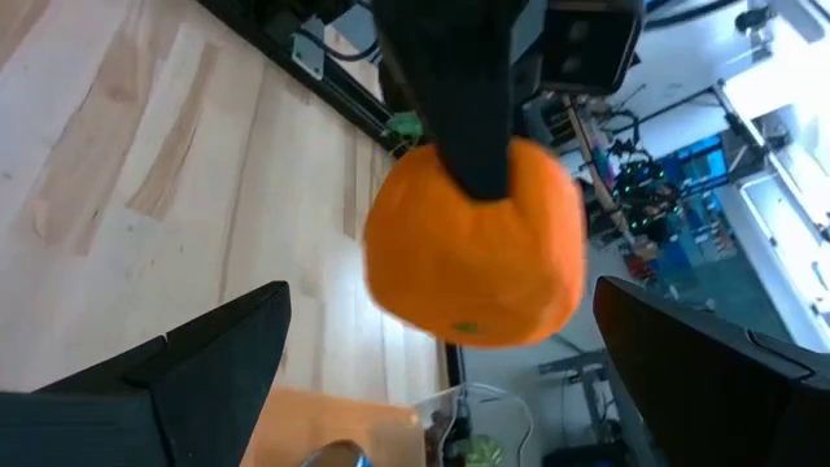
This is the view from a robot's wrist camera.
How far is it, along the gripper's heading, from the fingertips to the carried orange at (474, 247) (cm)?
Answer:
0.6 cm
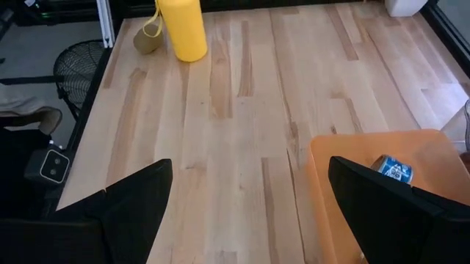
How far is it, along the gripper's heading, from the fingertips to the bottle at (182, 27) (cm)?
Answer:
38.7 cm
